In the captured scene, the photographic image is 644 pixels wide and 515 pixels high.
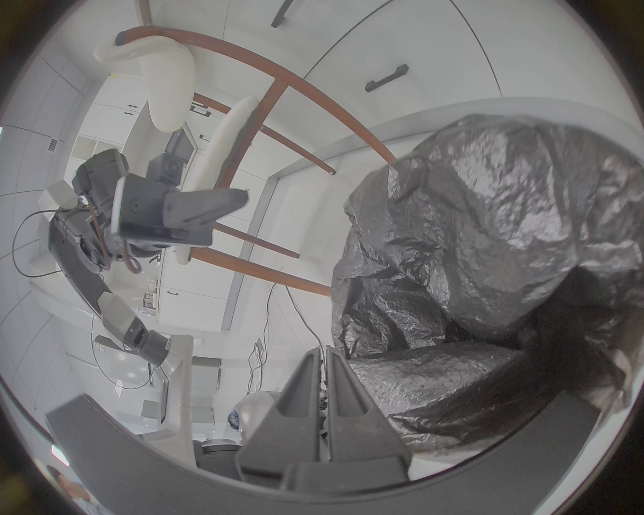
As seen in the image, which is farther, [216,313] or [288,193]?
[216,313]

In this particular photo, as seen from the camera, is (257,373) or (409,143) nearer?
(409,143)

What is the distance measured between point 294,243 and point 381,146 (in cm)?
58.4

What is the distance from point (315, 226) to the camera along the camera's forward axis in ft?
2.385

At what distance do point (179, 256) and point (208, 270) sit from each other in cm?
135.2

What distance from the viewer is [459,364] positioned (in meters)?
0.080

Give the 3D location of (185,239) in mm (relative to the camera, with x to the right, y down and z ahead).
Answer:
(-125, -17, 136)

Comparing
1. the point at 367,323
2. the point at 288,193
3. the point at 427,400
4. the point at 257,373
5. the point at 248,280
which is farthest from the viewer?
the point at 248,280

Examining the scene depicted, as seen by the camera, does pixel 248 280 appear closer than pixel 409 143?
No

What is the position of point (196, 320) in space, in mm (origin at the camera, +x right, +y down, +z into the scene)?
(-1212, 601, 1405)

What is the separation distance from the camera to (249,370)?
0.934 metres

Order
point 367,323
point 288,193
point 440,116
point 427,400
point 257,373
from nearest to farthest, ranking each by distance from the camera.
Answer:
point 427,400, point 367,323, point 440,116, point 257,373, point 288,193

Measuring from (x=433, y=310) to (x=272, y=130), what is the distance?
0.669 metres

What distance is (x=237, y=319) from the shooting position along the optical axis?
1391 millimetres

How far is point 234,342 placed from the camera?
133.2 centimetres

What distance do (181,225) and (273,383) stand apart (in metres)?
0.834

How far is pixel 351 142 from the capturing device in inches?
22.94

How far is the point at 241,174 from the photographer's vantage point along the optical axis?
128.5 centimetres

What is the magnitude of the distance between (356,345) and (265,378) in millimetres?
877

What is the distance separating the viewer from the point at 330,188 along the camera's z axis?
27.67 inches

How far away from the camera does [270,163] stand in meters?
1.000

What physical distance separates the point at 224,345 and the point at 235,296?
0.677m

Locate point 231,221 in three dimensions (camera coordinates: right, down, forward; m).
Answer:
(-0.763, -0.313, 1.360)
